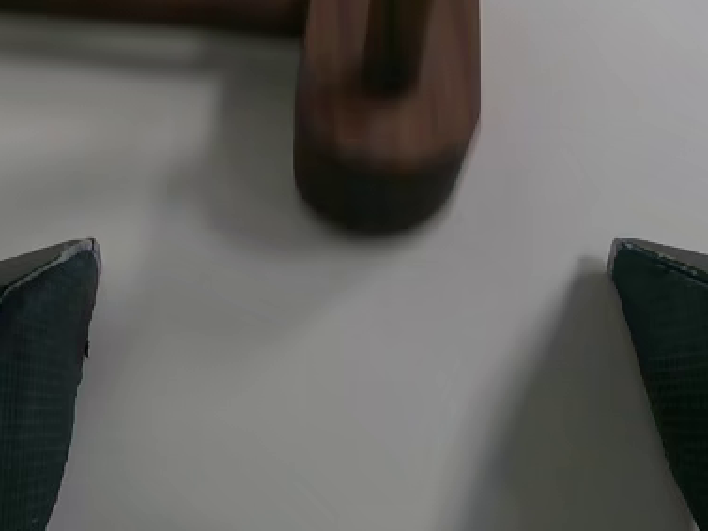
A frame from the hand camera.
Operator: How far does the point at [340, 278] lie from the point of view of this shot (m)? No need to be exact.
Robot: Estimated at 0.10 m.
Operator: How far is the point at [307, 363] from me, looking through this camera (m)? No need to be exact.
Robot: It's 0.09 m away.
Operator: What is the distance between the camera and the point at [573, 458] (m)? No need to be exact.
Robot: Close to 0.09 m.
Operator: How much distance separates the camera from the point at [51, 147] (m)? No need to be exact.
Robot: About 0.10 m.
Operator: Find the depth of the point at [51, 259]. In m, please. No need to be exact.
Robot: Depth: 0.09 m.
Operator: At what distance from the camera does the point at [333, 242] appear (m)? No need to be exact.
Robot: Estimated at 0.10 m.
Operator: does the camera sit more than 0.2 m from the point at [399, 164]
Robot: no
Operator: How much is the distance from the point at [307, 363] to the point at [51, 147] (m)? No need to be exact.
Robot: Somewhere around 0.05 m.
